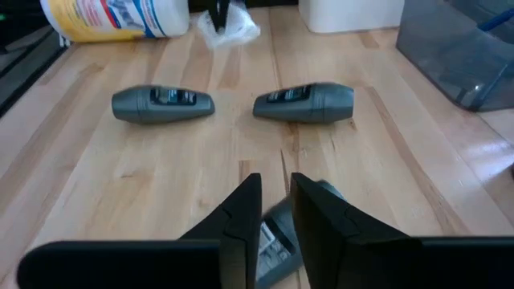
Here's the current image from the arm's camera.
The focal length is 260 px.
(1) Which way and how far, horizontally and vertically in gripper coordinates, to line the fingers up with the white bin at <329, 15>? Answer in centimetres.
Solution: 10.7 centimetres right, 10.0 centimetres up
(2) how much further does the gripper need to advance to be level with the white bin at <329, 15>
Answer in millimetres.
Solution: Roughly 367 millimetres
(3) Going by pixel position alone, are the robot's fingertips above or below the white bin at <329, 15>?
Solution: Below
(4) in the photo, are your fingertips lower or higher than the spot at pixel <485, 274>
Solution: Higher
